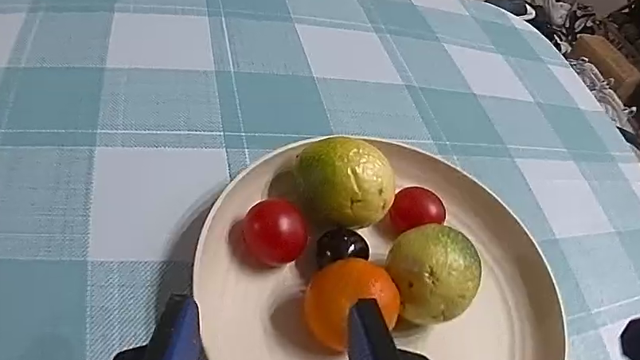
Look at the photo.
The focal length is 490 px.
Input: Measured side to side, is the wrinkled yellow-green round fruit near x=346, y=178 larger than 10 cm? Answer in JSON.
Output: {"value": false}
